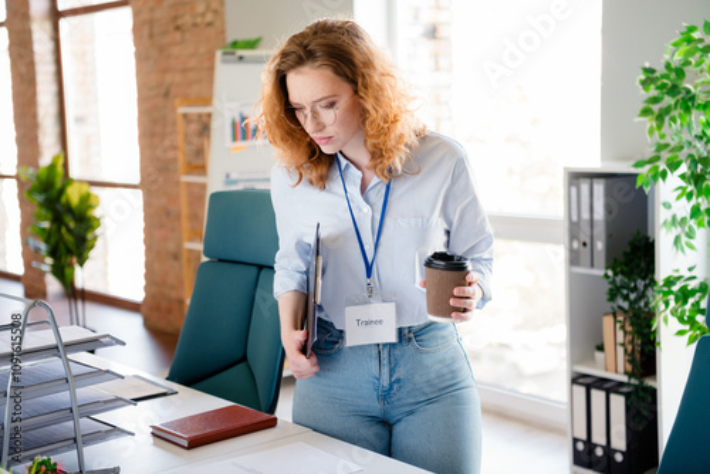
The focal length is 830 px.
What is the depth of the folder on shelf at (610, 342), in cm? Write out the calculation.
Edges: (609, 312), (610, 372)
True span ≈ 22.5 cm
Span in the image = √((610 - 609)² + (372 - 312)²) = 60 px
Distance from the camera = focal length · true span / span in the image = 830 · 22.5 / 60 = 311.2 cm
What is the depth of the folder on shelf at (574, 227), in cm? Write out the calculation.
Edges: (573, 178), (573, 266)
True span ≈ 33.1 cm
Span in the image = 266 - 178 = 88 px
Distance from the camera = focal length · true span / span in the image = 830 · 33.1 / 88 = 312.2 cm
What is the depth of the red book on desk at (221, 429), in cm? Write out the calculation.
Edges: (150, 427), (276, 418)
True span ≈ 25.3 cm
Span in the image = √((276 - 150)² + (427 - 418)²) = 126 px
Distance from the camera = focal length · true span / span in the image = 830 · 25.3 / 126 = 166.7 cm
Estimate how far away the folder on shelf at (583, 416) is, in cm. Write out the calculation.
Edges: (586, 374), (577, 466)
True span ≈ 35.3 cm
Span in the image = √((586 - 577)² + (466 - 374)²) = 92 px
Distance from the camera = focal length · true span / span in the image = 830 · 35.3 / 92 = 318.5 cm
